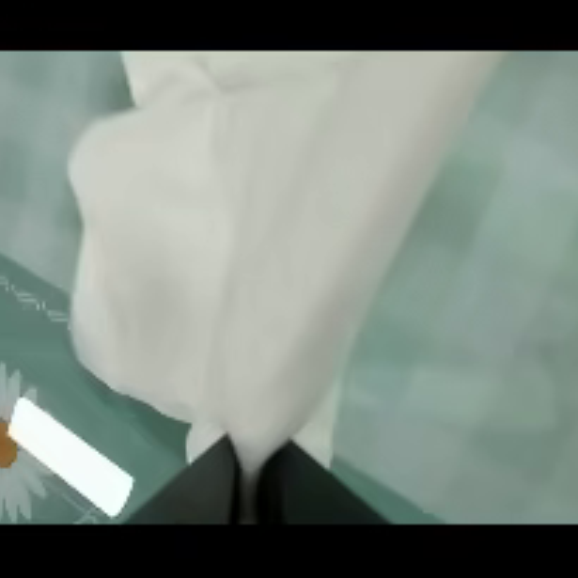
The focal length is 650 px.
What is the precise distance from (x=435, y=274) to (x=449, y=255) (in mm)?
12

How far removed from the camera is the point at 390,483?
1.144ft

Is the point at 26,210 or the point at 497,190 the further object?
the point at 26,210

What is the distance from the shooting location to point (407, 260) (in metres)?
0.34

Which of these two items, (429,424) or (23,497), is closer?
(429,424)

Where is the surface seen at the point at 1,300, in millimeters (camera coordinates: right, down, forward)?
(-224, 9, 490)

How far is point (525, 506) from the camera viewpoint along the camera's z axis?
0.32 metres

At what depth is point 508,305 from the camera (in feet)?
1.04

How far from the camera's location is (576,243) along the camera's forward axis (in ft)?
0.98

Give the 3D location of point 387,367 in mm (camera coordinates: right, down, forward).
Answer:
(53, 43, 350)

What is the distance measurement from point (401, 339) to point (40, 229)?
280 mm

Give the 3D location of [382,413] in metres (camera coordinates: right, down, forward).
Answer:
(0.050, 0.067, 0.351)

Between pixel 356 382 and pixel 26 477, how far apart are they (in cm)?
28.6

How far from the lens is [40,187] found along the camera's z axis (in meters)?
0.46

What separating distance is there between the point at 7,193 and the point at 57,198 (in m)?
0.06

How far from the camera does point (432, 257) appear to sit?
0.33 m

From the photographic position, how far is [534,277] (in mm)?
309

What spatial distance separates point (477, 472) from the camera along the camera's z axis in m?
0.33

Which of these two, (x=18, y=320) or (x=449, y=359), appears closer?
(x=449, y=359)

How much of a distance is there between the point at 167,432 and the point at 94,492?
3.55 inches

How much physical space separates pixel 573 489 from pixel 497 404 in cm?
5.1
